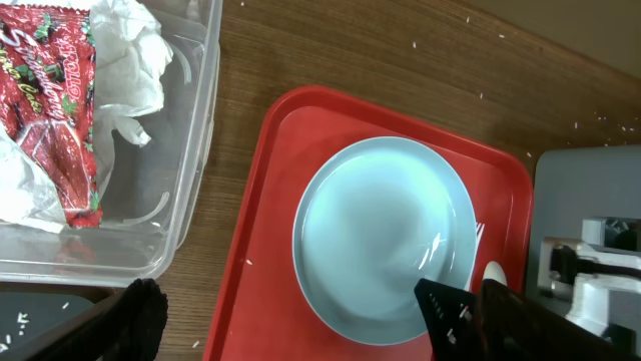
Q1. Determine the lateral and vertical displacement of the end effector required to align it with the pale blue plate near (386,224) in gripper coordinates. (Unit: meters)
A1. right 0.062 m, then down 0.100 m

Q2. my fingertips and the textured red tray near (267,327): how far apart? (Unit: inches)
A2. 8.1 in

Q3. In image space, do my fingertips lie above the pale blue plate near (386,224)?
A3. no

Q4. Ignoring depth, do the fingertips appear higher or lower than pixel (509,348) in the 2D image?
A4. higher

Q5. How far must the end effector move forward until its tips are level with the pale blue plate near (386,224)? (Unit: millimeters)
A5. 189 mm

